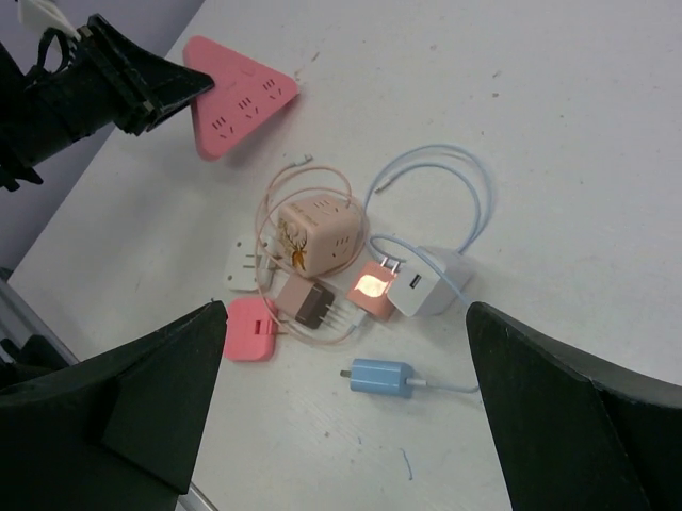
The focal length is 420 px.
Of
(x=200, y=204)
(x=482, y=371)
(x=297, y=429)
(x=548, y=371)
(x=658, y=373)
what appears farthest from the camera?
(x=200, y=204)

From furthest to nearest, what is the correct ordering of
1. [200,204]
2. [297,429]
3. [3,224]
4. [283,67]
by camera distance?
[3,224] > [283,67] > [200,204] > [297,429]

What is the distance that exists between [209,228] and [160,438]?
0.445 m

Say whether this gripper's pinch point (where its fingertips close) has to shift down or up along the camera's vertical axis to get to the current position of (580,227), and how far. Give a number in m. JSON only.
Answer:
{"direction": "up", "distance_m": 0.047}

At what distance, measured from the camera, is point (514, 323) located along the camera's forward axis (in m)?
0.119

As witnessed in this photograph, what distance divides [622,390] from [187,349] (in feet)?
0.332

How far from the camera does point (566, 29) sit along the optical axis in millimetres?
427

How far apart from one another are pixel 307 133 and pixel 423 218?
196 mm

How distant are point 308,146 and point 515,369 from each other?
1.441 ft

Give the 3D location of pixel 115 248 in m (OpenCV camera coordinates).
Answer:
(-0.321, -0.019, 0.571)

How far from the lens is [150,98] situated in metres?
0.403

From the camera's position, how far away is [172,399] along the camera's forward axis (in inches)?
4.13

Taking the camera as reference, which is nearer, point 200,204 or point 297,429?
point 297,429

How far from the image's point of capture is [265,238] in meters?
0.456

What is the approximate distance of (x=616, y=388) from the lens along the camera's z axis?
0.240 ft

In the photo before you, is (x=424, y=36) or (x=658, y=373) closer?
(x=658, y=373)

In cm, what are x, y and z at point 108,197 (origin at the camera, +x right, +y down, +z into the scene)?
(-36.0, -9.7, 61.9)

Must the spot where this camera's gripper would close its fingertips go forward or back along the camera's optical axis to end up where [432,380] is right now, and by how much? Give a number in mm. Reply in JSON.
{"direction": "forward", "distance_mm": 204}

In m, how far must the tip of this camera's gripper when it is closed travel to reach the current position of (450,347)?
0.232

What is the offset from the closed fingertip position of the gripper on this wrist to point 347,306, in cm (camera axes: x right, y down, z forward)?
(0.0, 2.5, 25.9)

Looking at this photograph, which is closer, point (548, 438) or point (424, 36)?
point (548, 438)

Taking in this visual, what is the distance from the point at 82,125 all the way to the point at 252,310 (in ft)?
0.772

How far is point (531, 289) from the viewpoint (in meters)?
0.349

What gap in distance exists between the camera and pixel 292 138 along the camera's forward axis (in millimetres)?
518

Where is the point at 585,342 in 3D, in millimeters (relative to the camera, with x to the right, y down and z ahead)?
(182, 62, 320)

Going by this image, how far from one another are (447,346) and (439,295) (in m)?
0.051

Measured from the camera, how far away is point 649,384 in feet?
0.250
